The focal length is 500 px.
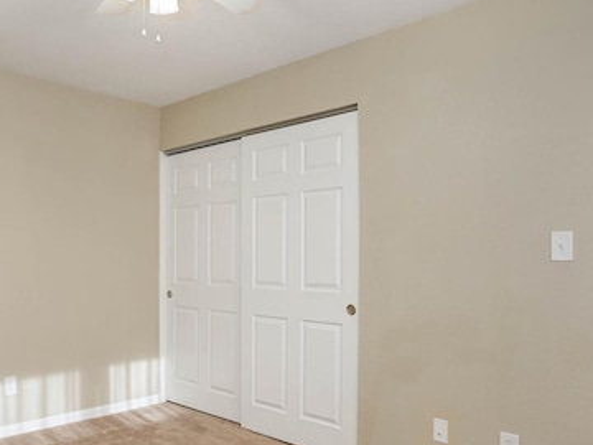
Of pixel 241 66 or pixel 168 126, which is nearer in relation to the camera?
pixel 241 66

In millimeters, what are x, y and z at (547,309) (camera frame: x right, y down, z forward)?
(1101, 398, 2436)

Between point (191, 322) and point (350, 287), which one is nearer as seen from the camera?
point (350, 287)

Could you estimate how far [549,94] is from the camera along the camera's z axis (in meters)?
2.51

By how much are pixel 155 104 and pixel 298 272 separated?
1.98 meters

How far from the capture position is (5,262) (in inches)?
123

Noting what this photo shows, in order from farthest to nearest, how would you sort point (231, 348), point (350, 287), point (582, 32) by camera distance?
point (231, 348), point (350, 287), point (582, 32)

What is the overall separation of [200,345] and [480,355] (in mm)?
2144

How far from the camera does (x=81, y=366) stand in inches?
137

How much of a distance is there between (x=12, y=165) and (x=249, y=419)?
245 cm

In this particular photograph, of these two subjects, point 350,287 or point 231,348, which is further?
point 231,348

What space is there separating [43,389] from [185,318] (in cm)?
123

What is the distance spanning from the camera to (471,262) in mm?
2648

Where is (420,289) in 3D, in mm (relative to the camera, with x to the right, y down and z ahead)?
(642, 363, 2781)

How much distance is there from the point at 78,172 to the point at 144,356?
1.61 m

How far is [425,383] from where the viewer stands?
271 centimetres

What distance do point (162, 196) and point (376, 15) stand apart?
2.27 meters

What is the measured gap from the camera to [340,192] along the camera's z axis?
3.15 meters

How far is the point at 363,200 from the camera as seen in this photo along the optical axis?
3.02 metres

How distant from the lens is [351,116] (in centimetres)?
314

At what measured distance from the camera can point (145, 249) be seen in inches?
160

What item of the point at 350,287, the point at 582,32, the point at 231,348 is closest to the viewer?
the point at 582,32

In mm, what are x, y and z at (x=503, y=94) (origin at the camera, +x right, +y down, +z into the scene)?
(954, -595, 2624)
